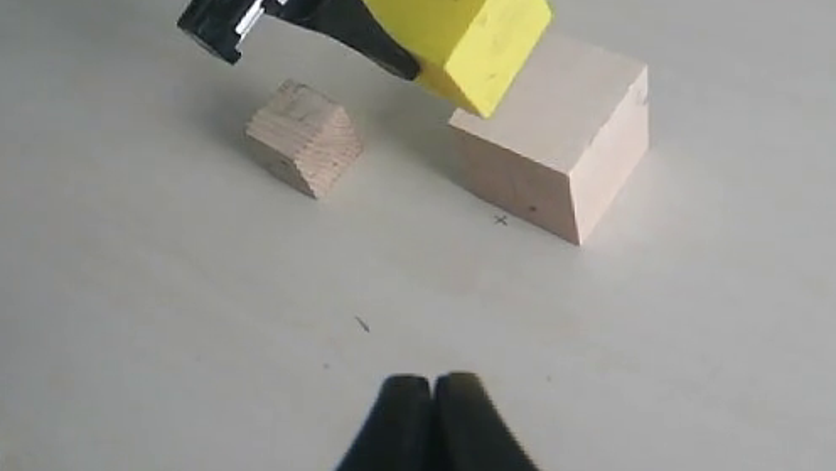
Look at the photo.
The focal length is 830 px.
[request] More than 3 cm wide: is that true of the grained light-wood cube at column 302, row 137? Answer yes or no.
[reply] yes
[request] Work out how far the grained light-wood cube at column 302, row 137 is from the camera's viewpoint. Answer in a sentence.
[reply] The estimated depth of the grained light-wood cube at column 302, row 137 from the camera is 52 cm.
